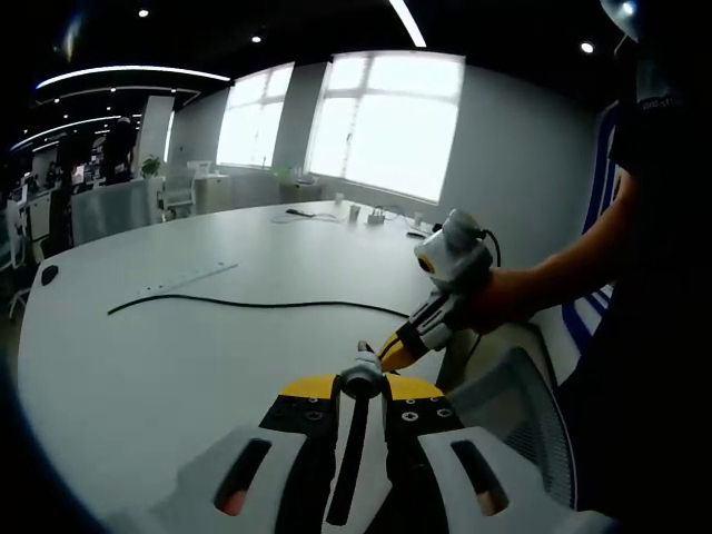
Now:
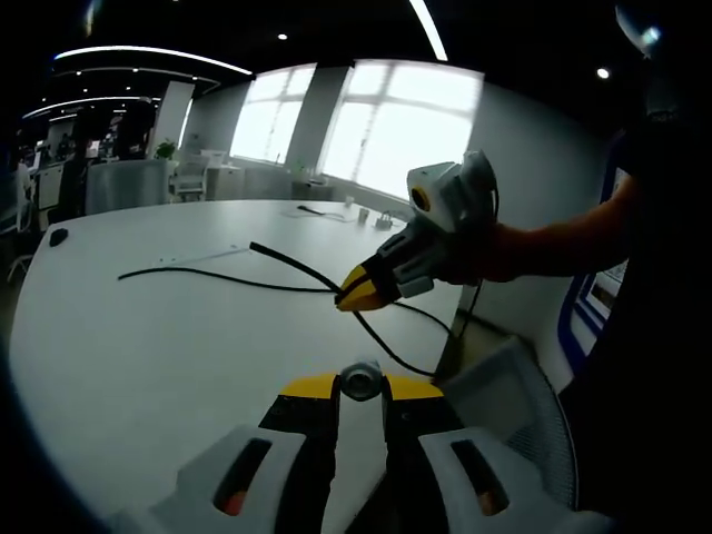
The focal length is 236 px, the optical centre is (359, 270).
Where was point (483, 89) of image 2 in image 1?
[465, 72]
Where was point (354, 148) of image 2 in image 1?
[340, 144]
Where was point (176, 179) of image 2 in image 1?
[164, 194]
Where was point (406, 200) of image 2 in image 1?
[398, 192]
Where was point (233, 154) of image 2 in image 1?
[219, 162]
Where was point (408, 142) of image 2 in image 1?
[394, 133]
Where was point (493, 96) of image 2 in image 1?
[477, 78]
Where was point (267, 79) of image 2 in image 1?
[246, 83]
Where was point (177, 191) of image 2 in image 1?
[166, 206]
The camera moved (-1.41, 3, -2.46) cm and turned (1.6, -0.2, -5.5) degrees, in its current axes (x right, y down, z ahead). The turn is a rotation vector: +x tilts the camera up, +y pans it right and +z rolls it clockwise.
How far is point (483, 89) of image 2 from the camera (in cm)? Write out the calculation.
Same point in image 1: (465, 72)
Lens distortion: too large to triangulate
Depth ≈ 182.0 cm
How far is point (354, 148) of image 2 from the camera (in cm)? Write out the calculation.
Same point in image 1: (340, 144)
Lens distortion: too large to triangulate
Depth ≈ 281.7 cm
